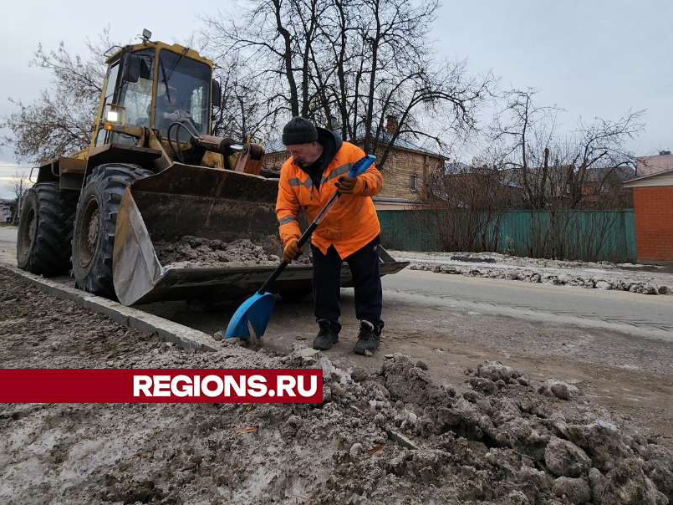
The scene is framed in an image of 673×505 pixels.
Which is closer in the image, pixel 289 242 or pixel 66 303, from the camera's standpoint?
pixel 289 242

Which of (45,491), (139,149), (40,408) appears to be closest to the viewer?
(45,491)

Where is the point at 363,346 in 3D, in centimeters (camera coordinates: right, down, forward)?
(17, 62, 300)

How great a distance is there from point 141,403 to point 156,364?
41 cm

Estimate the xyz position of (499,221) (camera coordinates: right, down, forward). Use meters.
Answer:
(5.31, -1.03, 14.84)

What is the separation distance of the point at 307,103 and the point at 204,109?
1215 cm

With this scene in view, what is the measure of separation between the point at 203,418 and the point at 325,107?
677 inches

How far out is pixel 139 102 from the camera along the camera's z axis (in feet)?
18.1

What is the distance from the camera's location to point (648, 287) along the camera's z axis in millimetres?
6770

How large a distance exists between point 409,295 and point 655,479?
14.3 feet

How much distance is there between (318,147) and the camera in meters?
3.00

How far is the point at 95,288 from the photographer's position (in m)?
4.19

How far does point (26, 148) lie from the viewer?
60.8 ft

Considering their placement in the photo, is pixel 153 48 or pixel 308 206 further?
pixel 153 48

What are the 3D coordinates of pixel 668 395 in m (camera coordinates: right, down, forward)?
(1.79, 0.77, 2.51)

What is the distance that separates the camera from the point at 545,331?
3.98 metres

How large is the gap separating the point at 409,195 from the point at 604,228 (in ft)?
51.8

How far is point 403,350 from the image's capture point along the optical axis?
3.11m

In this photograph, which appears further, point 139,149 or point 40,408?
point 139,149

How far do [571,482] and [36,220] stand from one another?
6608 millimetres

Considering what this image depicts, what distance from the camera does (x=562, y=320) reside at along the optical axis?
4496mm

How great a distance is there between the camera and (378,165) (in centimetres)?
1900

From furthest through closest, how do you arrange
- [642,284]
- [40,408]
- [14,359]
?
[642,284] → [14,359] → [40,408]
